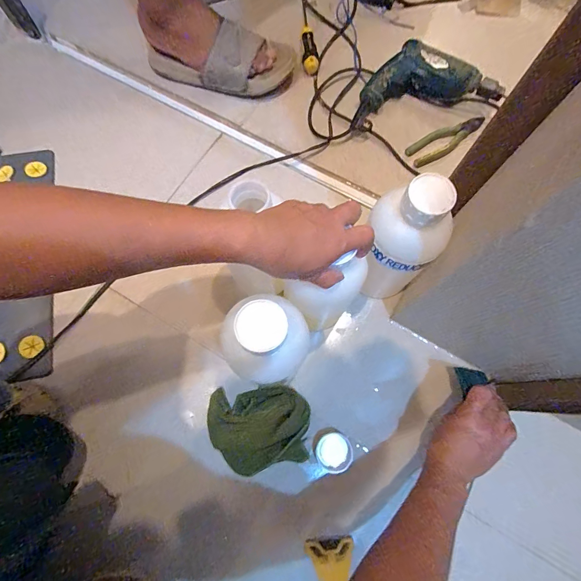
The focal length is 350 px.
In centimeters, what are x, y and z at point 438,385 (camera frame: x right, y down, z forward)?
(21.8, 14.0, 50.8)

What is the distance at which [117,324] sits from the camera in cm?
53.2

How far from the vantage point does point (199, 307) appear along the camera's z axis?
53.7 cm

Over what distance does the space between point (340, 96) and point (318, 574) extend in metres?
0.789

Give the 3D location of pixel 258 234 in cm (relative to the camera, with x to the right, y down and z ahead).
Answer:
(-2.6, -4.5, 27.3)

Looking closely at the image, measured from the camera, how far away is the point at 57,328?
0.522m

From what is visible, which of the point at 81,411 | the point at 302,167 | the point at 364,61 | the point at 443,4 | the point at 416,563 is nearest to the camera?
the point at 416,563

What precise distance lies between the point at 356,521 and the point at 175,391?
0.303 m

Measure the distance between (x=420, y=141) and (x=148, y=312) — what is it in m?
0.588

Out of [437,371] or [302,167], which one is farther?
[302,167]

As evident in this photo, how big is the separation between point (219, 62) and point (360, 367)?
23.70 inches

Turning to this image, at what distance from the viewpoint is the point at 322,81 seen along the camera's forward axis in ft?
2.286

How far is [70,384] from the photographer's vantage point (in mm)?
500

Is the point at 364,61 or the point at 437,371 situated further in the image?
the point at 364,61

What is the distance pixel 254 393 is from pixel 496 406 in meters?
0.308

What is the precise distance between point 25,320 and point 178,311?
8.71 inches

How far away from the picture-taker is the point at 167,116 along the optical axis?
0.663m

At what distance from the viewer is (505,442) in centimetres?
39.4

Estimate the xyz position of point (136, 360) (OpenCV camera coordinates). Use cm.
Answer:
(-23.1, 10.5, 52.0)

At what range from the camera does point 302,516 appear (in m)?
0.467

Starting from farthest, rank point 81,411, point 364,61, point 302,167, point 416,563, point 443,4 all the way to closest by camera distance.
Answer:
point 443,4, point 364,61, point 302,167, point 81,411, point 416,563

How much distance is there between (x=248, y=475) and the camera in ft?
1.527

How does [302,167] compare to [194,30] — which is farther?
[194,30]
